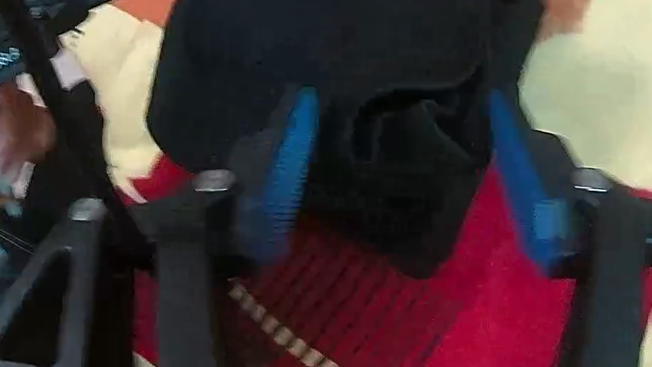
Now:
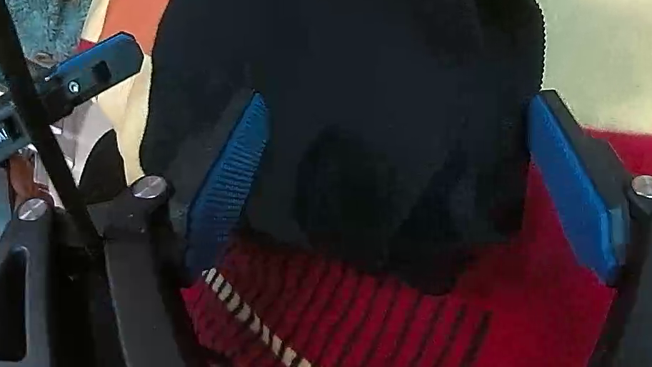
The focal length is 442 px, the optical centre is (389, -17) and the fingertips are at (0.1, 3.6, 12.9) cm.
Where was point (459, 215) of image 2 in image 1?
[450, 212]
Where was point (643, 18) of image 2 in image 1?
[616, 92]
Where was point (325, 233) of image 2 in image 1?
[321, 216]
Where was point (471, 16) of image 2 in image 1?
[484, 56]
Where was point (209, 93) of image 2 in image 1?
[222, 71]
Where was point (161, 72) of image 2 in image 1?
[172, 43]
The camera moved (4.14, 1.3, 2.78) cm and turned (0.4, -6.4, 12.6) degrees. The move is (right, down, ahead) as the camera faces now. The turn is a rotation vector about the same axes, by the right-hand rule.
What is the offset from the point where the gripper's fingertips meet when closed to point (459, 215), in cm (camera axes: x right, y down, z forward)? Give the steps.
Same point in image 1: (450, 212)
Lens distortion: too large to triangulate
Estimated depth: about 11.4 cm
Right of the camera: about 2.0 cm
Down from the camera: about 6.7 cm
From the fingertips = (right, down, depth) - fingertips = (2.0, 6.7, 11.4) - (0.1, 3.6, 12.9) = (1.9, 3.1, -1.5) cm
Between the fingers? no
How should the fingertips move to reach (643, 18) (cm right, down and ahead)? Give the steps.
Same point in image 1: (616, 92)
Lens distortion: too large to triangulate
Estimated depth: about 13.3 cm
Right of the camera: about 8.7 cm
Down from the camera: about 1.2 cm
From the fingertips = (right, down, depth) - fingertips = (8.7, 1.2, 13.3) - (0.1, 3.6, 12.9) = (8.6, -2.4, 0.4) cm
Between the fingers? no
